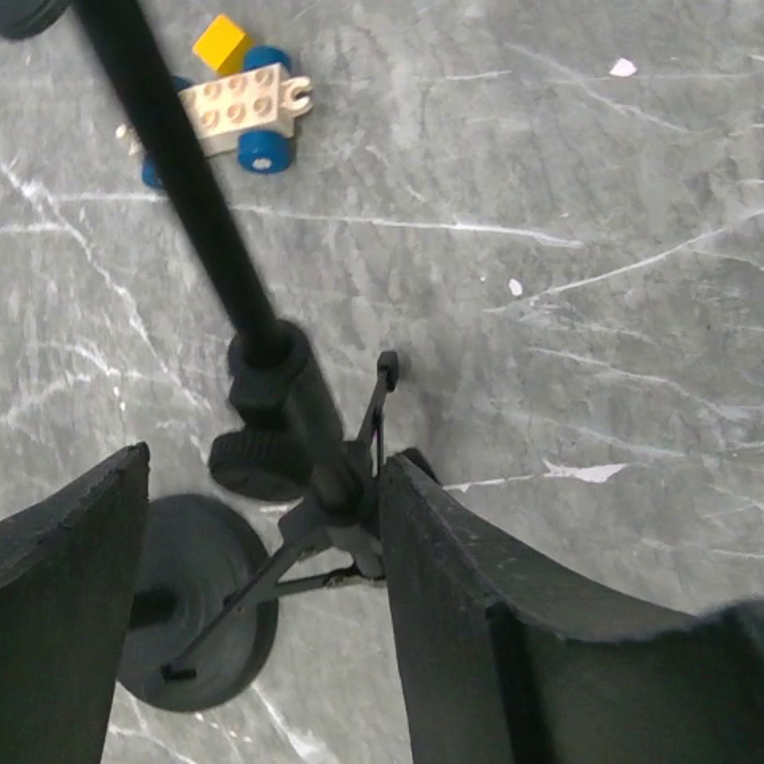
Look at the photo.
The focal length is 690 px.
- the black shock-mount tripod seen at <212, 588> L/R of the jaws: Left.
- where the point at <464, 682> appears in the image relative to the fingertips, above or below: Below.
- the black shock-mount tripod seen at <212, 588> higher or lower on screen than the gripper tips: Lower.
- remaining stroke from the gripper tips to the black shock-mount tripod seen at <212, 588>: 2 in.
